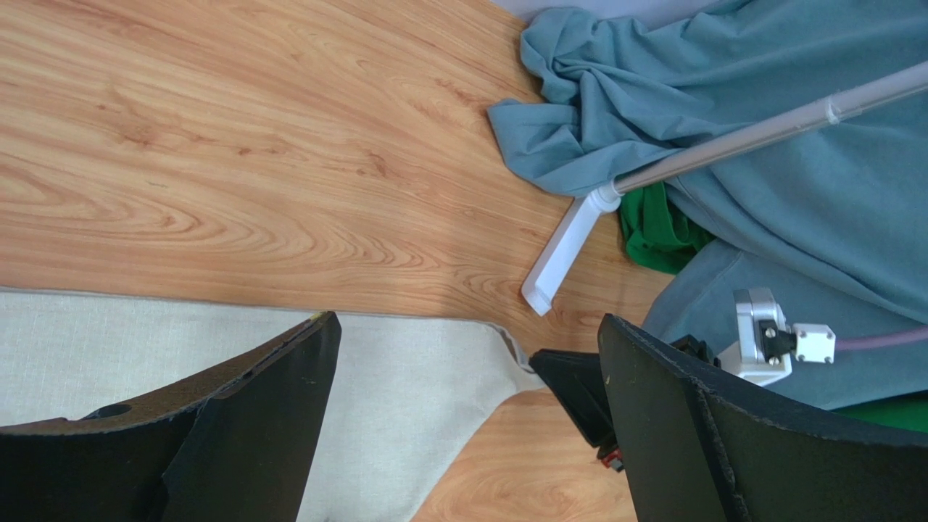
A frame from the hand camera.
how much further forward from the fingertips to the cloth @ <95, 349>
6.8 centimetres.
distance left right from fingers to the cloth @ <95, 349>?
24.2 centimetres to the left.
